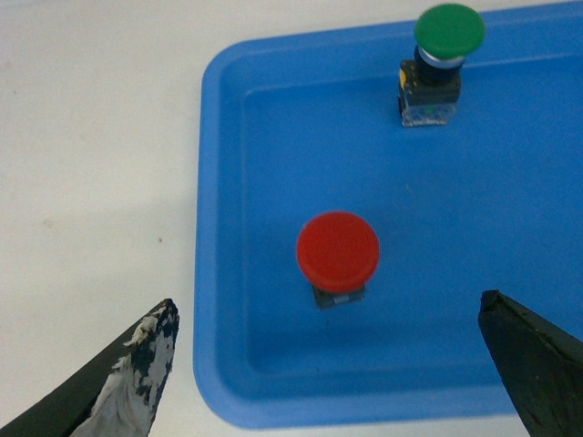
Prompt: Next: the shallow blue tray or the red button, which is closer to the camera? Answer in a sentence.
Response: The red button is in front.

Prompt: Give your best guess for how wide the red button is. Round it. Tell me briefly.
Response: Roughly 4 cm.

